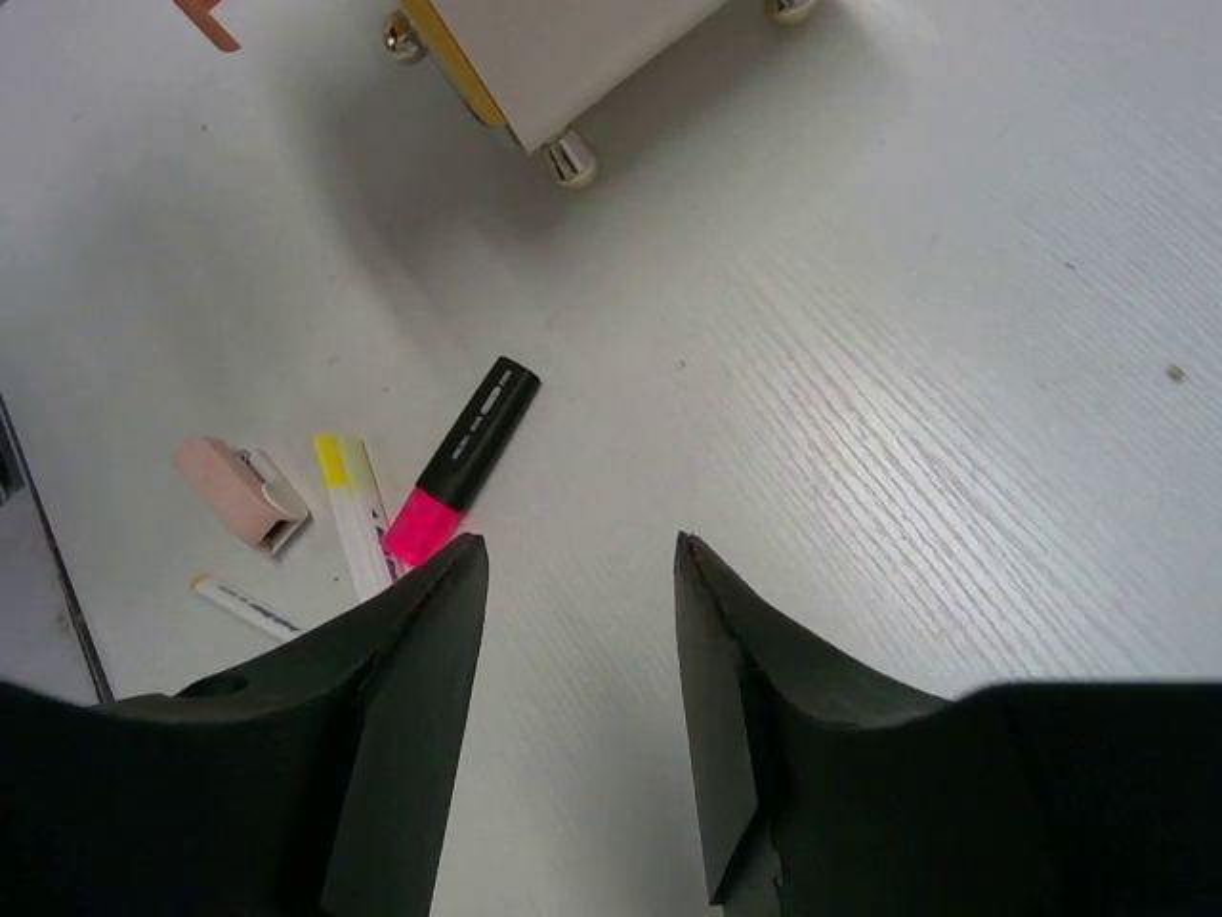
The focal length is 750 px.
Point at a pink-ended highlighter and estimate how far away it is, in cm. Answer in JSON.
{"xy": [461, 467], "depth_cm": 34.2}
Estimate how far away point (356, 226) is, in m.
0.410
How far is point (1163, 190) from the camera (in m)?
0.287
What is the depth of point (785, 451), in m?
0.313
